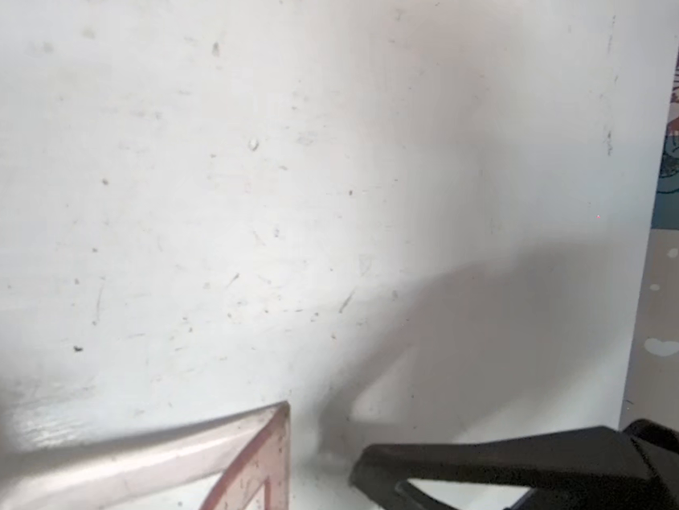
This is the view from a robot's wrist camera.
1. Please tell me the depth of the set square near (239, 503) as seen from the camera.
15.2 centimetres
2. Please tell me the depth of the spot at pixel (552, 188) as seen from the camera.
35.8 centimetres
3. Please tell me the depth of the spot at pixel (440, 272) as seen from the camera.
24.4 centimetres
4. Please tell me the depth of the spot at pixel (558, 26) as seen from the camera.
33.0 centimetres
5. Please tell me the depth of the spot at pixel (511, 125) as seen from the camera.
29.1 centimetres
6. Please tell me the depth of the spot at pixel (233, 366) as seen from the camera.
14.2 centimetres
